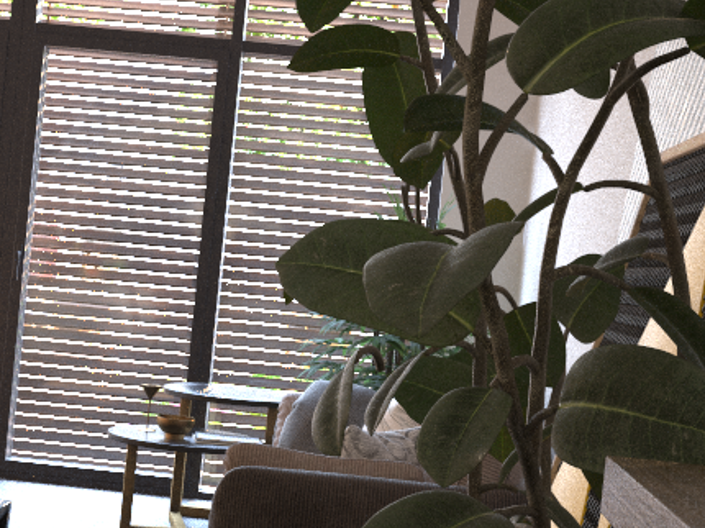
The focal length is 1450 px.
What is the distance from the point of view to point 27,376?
770 cm

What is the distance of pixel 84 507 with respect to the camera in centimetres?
701

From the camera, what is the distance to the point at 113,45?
25.0 feet

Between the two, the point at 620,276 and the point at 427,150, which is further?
the point at 620,276

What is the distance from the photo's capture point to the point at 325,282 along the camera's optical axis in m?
1.13

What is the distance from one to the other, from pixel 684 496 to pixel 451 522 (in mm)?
351

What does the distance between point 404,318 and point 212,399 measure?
5.90m

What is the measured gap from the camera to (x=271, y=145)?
7.67 metres

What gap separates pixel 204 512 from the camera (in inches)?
278

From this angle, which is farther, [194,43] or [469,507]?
[194,43]

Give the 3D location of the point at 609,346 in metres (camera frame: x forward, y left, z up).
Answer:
(1.07, -0.19, -0.06)

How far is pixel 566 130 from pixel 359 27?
423 cm

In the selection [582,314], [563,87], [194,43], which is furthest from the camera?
[194,43]

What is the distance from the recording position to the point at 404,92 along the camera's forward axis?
2183 millimetres

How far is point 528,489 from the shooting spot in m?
1.19

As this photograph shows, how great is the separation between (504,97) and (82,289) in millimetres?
2432

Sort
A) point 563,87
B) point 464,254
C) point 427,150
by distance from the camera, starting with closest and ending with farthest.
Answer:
point 464,254, point 563,87, point 427,150

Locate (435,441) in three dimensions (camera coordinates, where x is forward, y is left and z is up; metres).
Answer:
(1.10, -0.06, -0.14)

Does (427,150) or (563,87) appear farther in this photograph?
(427,150)

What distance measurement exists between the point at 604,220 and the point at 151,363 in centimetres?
373

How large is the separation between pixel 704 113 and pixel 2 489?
5216 mm

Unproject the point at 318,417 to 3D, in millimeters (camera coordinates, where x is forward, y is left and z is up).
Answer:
(1331, 31, -141)

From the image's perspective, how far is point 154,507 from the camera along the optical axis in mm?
7210
